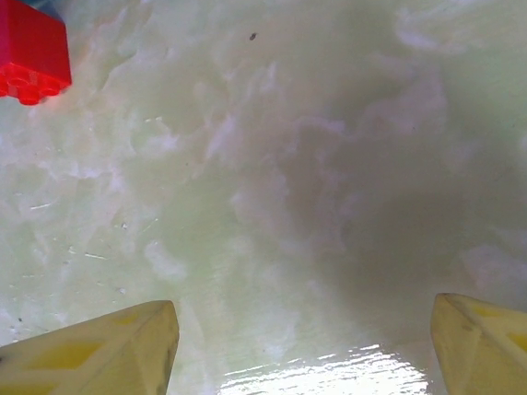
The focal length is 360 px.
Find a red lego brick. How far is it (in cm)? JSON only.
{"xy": [35, 73], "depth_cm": 17.8}
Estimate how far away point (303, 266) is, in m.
0.145
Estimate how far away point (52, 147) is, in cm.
19.9
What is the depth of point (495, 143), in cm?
12.5
